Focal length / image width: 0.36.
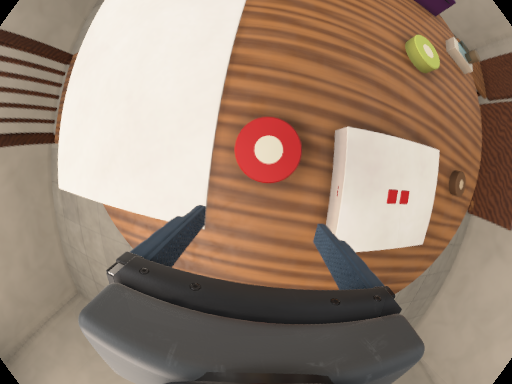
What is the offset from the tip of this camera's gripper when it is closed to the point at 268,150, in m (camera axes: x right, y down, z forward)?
(0.015, -0.107, 0.097)

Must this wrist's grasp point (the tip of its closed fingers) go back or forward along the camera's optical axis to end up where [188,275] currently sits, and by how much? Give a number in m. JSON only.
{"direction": "back", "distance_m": 0.135}

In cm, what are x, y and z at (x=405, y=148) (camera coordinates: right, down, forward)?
(30.3, -8.8, 27.9)

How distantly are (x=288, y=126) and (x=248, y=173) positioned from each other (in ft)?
0.34

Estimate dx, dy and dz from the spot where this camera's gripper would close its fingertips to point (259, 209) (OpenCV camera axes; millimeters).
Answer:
(1, -2, 169)

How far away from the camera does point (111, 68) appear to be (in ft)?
1.01

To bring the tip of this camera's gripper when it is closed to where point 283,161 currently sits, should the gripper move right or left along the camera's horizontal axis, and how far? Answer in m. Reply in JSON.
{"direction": "right", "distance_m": 0.041}

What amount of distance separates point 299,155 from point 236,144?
0.11 meters

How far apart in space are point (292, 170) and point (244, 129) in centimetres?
10.7

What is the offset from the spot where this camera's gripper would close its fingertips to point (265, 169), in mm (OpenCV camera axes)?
(10, -75, 103)

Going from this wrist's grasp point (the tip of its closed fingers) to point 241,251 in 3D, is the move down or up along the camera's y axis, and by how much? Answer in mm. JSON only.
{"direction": "down", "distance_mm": 95}

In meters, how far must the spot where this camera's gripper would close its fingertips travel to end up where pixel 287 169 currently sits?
0.14

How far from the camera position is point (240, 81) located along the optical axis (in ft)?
1.06

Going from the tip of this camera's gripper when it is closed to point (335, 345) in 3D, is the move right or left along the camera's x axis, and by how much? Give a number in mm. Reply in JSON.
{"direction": "right", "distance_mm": 20}

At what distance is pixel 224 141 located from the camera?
349 millimetres

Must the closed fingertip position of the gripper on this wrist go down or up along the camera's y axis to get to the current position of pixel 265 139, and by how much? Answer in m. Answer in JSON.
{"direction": "up", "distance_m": 0.125}

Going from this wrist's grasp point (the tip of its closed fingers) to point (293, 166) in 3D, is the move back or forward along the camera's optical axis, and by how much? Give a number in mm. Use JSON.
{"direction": "forward", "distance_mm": 100}

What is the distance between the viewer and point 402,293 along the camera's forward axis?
131.3 centimetres

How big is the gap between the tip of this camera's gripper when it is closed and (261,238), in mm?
192

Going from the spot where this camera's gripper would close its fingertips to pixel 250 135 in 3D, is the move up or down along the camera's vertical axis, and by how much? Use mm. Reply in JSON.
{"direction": "up", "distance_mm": 132}
